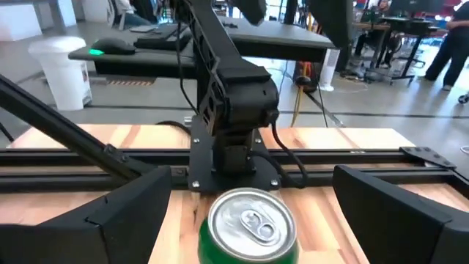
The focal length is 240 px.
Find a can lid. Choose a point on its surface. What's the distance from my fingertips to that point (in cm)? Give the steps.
Where the fingertips would meet: pixel (255, 174), depth ≈ 10.9 cm
Can lid: pixel (251, 223), depth ≈ 14.4 cm
Ahead = object depth - fingertip depth = 14.4 - 10.9 = 3.5 cm
Right of the fingertips ≈ 0.1 cm
Down from the fingertips ≈ 3.6 cm
Total distance = √(ahead² + right² + down²) = √(3.5² + 0.1² + 3.6²) = 5.0 cm
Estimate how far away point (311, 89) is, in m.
3.341
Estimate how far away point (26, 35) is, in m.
3.836
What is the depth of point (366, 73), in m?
4.140
